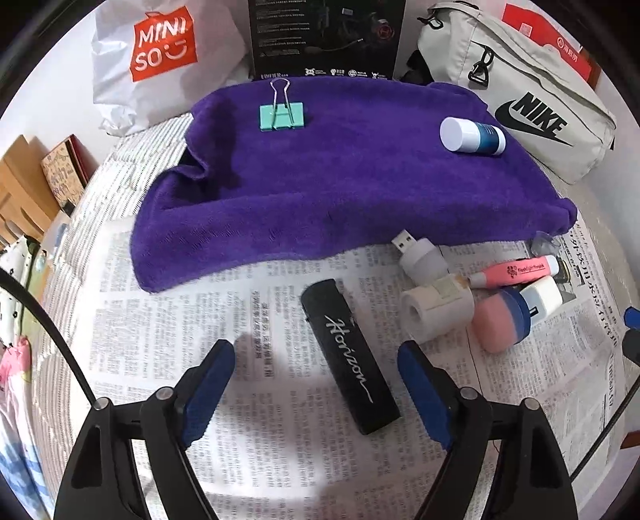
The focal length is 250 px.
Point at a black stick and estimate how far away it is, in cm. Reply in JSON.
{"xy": [350, 355], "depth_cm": 11.0}
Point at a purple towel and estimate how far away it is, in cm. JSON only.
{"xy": [340, 192], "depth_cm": 12.0}
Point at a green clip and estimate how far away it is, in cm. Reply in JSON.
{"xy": [282, 117], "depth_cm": 19.5}
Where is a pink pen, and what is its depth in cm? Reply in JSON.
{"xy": [513, 270], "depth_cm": 12.5}
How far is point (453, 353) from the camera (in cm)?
11.9
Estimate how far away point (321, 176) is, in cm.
17.1
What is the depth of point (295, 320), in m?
0.13
